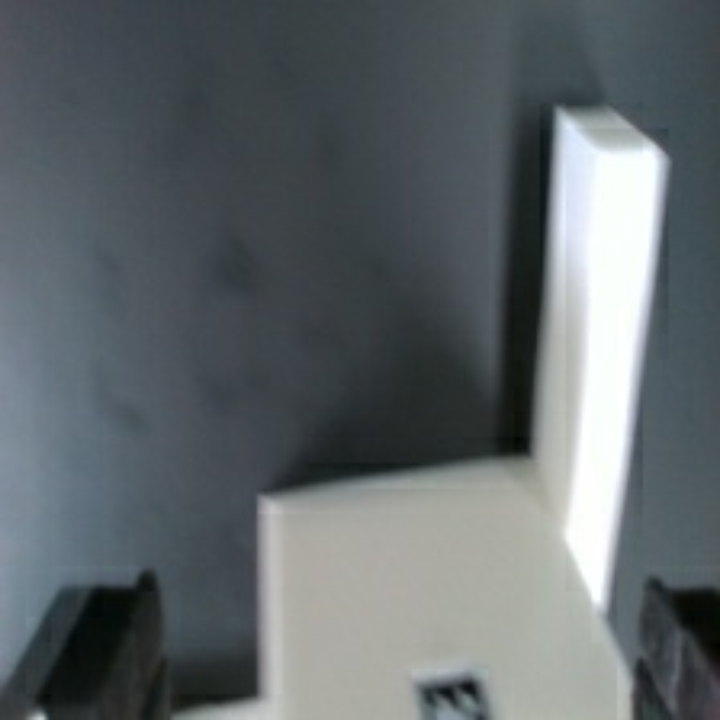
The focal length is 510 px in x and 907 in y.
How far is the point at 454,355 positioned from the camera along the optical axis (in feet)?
0.70

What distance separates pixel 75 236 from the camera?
17.7 cm

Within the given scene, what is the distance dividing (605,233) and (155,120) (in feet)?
0.50

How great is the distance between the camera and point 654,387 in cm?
23.4

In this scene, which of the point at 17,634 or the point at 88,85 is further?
the point at 17,634

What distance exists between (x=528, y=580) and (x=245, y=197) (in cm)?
13.2

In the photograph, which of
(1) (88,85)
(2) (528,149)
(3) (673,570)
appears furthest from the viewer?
(3) (673,570)

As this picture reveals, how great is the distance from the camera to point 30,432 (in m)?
0.19

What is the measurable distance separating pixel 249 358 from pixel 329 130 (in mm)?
59

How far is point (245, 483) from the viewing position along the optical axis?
214 millimetres

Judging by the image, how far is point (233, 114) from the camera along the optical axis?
173mm

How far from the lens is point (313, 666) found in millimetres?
172

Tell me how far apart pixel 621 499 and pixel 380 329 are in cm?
13.5

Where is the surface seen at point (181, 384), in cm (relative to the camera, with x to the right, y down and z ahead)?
(-7.1, 0.7, 19.7)

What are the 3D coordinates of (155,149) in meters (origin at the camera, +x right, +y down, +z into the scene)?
(-0.071, -0.039, 0.173)

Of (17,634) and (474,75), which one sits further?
(17,634)

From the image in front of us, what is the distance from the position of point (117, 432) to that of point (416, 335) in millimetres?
120

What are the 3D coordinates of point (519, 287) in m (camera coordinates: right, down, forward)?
(0.063, -0.015, 0.209)

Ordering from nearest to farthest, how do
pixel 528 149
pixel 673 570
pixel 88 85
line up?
pixel 88 85
pixel 528 149
pixel 673 570

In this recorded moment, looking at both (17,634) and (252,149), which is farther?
(17,634)

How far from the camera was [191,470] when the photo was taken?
208 millimetres

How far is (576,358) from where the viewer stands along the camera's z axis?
0.626ft
